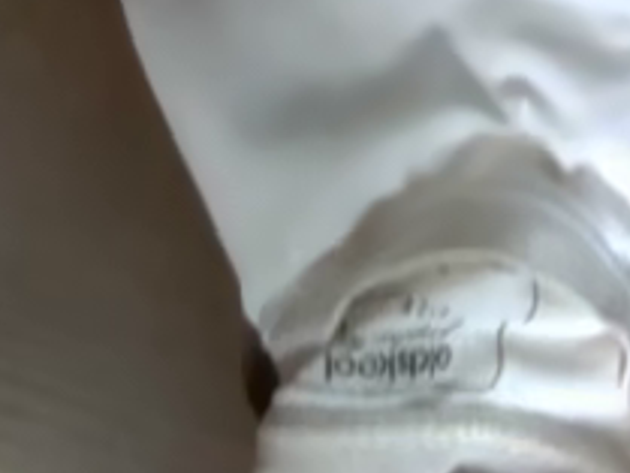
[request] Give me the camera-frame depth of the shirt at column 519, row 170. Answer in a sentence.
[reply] In this image, the depth of the shirt at column 519, row 170 is roughly 21.5 centimetres.
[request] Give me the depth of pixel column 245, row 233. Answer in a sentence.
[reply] In this image, the depth of pixel column 245, row 233 is roughly 21.7 centimetres.
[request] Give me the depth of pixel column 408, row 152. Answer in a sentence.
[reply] In this image, the depth of pixel column 408, row 152 is roughly 21.2 centimetres.
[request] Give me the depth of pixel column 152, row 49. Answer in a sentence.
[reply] In this image, the depth of pixel column 152, row 49 is roughly 20.0 centimetres.
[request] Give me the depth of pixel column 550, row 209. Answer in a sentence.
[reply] In this image, the depth of pixel column 550, row 209 is roughly 21.7 centimetres.
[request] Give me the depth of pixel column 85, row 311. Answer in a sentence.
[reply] In this image, the depth of pixel column 85, row 311 is roughly 24.3 centimetres.
